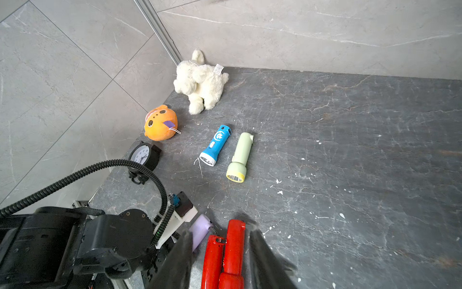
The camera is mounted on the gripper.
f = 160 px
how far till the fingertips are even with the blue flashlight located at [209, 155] 0.308 metres
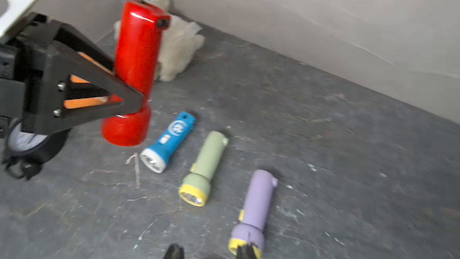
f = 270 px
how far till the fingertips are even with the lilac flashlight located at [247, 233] 0.197 metres
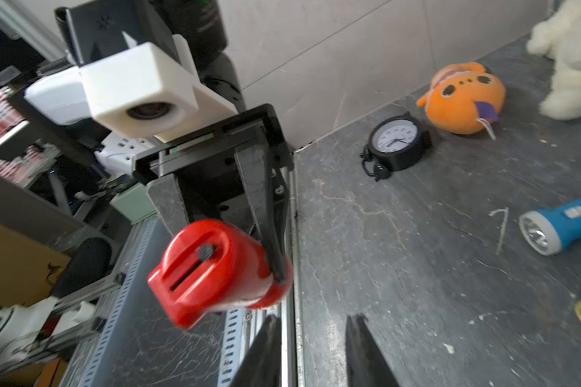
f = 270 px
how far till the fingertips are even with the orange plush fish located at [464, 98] 0.367 metres
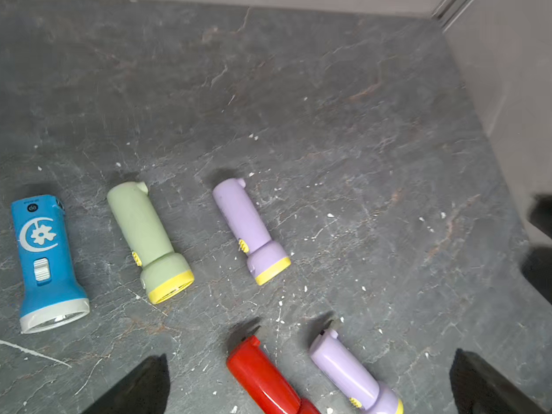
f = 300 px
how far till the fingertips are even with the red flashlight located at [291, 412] 0.119 metres
